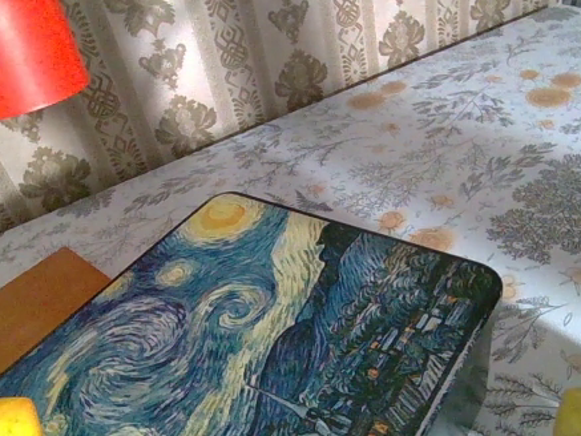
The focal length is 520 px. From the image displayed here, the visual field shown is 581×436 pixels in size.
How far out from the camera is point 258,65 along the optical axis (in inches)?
22.06

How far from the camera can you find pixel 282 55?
56.8 centimetres

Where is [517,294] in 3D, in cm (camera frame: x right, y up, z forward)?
(14.4, -4.9, 32.7)

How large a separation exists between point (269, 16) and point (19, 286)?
1.160ft

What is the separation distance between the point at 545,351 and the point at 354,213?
17.9 centimetres

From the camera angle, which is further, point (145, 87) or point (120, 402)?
point (145, 87)

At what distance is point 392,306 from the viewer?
0.744ft

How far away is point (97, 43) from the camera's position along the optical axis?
0.477 meters

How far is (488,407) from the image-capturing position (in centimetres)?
27.2

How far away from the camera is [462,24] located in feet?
2.181

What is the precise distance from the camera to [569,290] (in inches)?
12.71

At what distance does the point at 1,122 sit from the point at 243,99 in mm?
239

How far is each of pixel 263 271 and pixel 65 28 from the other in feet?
0.584

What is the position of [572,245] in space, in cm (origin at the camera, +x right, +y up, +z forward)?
(19.2, -1.9, 35.2)

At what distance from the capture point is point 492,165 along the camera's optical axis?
440 mm

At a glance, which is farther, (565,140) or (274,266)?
(565,140)

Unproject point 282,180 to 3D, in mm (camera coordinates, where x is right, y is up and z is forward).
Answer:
(-7, 35, 480)

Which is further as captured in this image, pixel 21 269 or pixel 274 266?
pixel 21 269

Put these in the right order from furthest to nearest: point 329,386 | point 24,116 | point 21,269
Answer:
1. point 24,116
2. point 21,269
3. point 329,386

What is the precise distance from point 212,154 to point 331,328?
355 mm

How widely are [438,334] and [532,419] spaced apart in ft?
0.326

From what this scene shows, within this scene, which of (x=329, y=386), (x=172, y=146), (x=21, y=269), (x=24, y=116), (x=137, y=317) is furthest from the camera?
(x=172, y=146)

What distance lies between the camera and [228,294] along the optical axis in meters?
0.251
